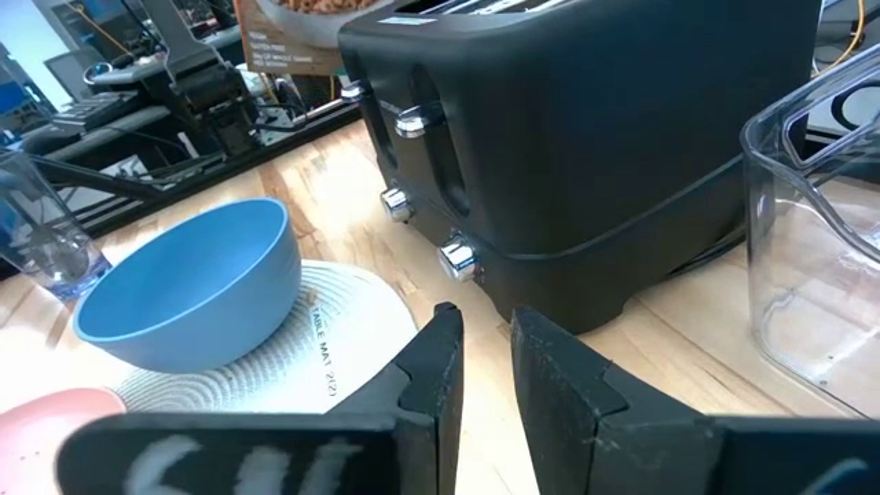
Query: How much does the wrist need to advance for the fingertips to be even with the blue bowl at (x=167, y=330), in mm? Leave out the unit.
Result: 128
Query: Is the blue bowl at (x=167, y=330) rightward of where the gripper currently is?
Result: nope
